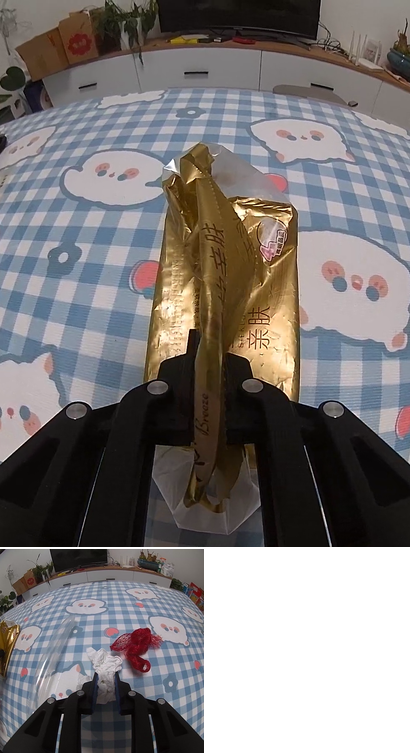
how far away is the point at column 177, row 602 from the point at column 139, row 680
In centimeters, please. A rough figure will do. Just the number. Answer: 31
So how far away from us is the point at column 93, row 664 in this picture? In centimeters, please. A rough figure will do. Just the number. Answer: 14
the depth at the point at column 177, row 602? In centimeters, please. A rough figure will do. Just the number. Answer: 22
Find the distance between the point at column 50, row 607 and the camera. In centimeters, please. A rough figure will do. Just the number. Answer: 24
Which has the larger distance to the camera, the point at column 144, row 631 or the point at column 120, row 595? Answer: point at column 120, row 595
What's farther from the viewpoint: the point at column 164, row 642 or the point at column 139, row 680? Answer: point at column 164, row 642
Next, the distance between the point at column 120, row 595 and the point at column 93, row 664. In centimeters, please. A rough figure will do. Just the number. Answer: 21
